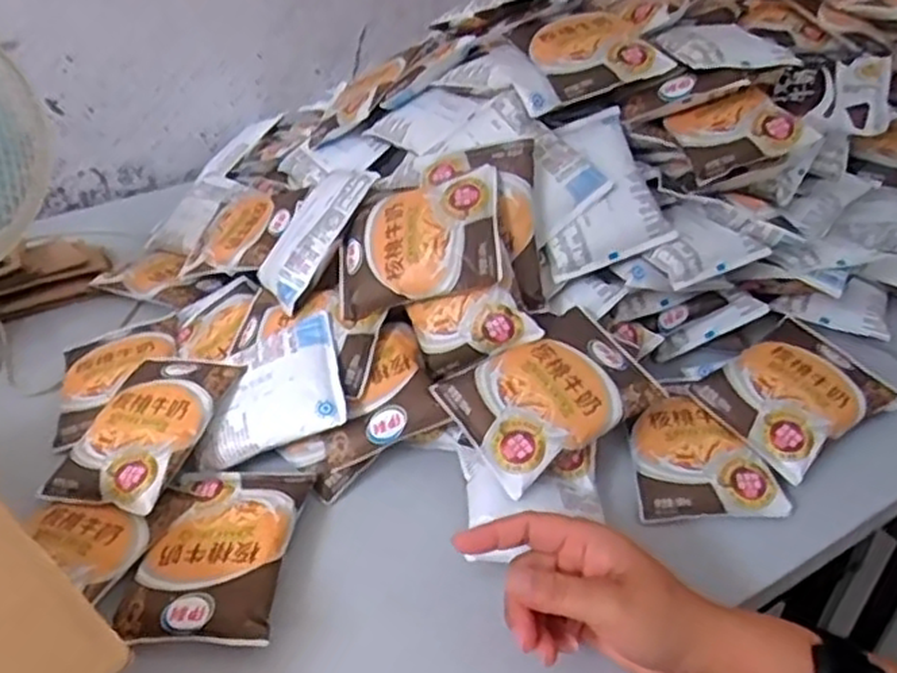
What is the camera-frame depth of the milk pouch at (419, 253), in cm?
58.5
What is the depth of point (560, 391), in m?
0.530
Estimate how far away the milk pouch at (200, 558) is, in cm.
49.3
